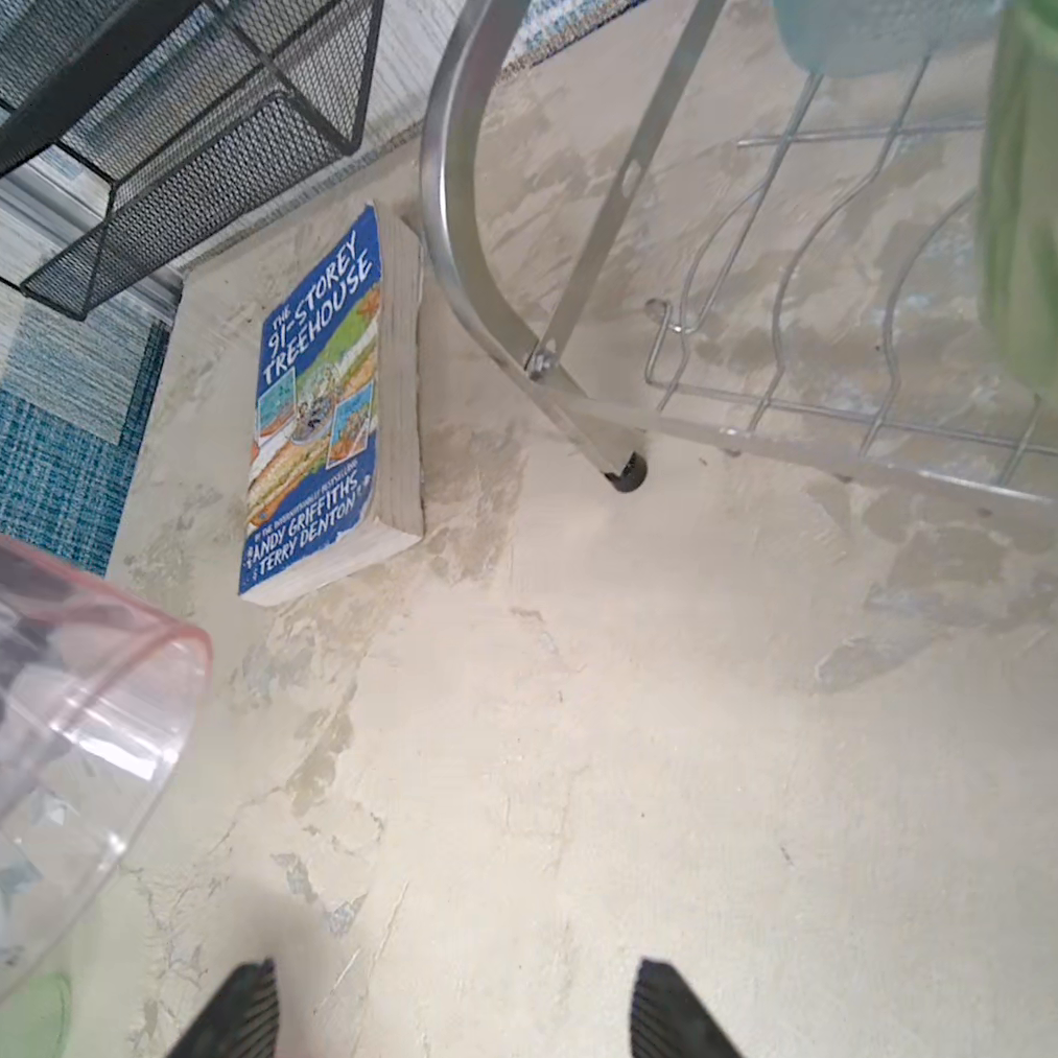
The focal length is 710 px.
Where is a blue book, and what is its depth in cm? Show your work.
Pixel: (334, 468)
Edge pixels: (329, 581), (358, 217)
Size in the image = √((358 − 329)² + (581 − 217)²) = 365 px
Real size ≈ 20.6 cm
Distance = focal length × real size / size in the image = 710 × 20.6 / 365 = 40.1 cm
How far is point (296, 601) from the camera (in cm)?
42.6
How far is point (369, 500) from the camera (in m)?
0.347
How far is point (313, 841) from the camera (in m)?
0.364
